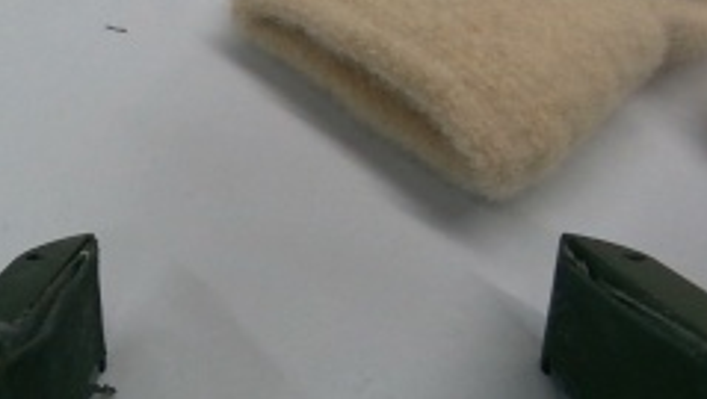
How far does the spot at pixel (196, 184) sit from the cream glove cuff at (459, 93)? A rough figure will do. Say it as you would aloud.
Five centimetres.
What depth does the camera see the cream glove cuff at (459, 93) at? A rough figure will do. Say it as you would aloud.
Eleven centimetres.
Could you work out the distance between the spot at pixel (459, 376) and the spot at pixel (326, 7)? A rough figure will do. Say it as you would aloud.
Seven centimetres.
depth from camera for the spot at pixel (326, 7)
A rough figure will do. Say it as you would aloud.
Twelve centimetres.
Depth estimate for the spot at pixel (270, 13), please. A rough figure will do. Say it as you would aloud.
Thirteen centimetres.
